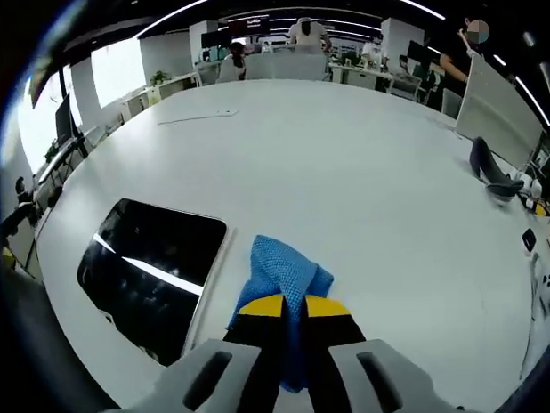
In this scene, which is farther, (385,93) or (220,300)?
(385,93)

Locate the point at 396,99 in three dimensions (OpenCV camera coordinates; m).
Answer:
(0.572, -0.523, 0.648)

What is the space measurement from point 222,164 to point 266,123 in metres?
0.167

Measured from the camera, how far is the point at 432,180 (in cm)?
23.2

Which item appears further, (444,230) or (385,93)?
(385,93)

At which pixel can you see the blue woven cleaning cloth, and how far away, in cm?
(287, 271), 10.8 cm

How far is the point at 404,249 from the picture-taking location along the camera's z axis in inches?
6.16

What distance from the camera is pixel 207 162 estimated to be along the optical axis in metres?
0.284

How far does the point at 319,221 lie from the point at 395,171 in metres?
0.168

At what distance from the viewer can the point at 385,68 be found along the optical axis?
2.471 metres

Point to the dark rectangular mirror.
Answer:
(153,263)

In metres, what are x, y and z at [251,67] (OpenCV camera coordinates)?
(-0.147, -0.812, 0.865)

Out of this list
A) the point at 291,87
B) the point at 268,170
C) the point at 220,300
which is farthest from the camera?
the point at 291,87

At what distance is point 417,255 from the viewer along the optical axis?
15.0cm

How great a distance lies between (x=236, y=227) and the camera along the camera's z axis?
191 mm

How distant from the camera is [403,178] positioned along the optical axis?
0.235 meters

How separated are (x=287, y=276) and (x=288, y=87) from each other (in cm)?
78.0

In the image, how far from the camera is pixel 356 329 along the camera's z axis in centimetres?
6.6

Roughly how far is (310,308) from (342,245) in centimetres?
9.6
